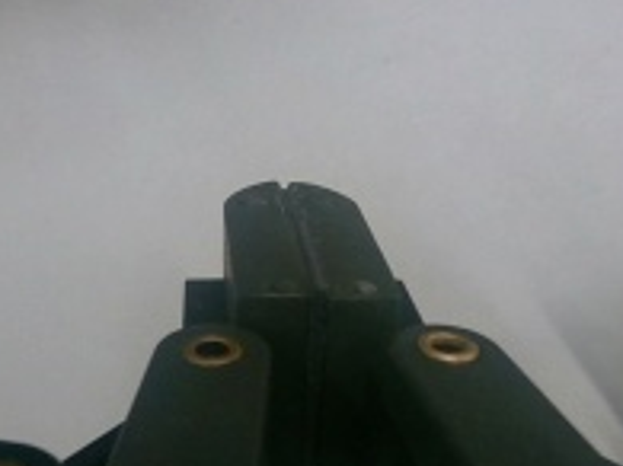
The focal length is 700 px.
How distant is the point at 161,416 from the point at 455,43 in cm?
18.5

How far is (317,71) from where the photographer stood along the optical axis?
216 millimetres

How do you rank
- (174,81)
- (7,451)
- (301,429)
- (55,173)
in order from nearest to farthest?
(7,451) → (301,429) → (55,173) → (174,81)

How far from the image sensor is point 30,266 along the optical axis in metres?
0.173

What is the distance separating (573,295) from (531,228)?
20 millimetres

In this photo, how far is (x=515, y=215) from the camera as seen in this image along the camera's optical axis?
0.182 meters

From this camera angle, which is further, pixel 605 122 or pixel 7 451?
pixel 605 122

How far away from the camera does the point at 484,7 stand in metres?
0.233

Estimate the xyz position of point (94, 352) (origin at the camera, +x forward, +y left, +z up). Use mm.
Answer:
(158, 51, -28)

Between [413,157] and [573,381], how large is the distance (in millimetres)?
71

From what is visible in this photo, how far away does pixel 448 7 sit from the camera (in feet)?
0.765

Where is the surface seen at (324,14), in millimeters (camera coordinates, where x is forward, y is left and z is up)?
(233, -4, 72)

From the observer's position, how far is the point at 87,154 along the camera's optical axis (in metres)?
0.197

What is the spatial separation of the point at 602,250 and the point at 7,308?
14.6cm

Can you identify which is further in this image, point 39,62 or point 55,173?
point 39,62

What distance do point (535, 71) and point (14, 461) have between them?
7.51 inches

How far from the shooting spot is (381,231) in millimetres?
179

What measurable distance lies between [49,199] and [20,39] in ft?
0.249

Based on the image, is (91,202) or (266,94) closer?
(91,202)

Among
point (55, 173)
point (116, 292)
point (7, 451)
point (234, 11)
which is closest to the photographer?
point (7, 451)

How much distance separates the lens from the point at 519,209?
0.183m

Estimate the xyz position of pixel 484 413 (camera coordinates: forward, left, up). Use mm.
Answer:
(67, -16, -17)

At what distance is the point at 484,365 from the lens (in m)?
0.075
